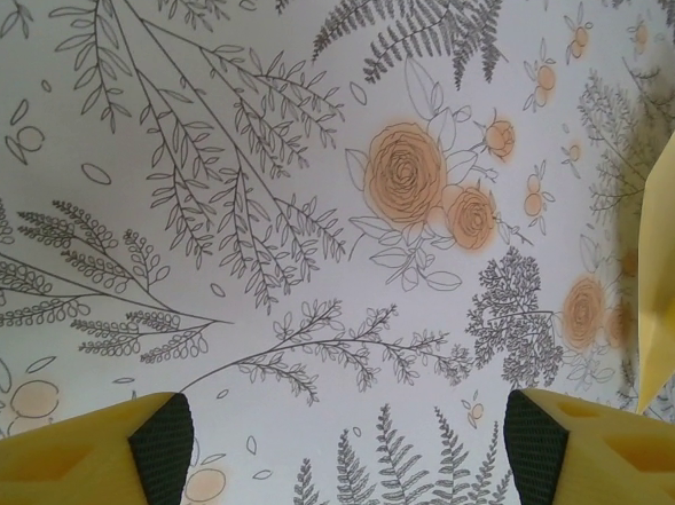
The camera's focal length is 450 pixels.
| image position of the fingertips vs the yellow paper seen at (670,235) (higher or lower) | Lower. |
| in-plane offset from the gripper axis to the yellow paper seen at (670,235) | Right 197 millimetres, down 38 millimetres. |
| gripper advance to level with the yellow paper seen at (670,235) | 174 millimetres. |
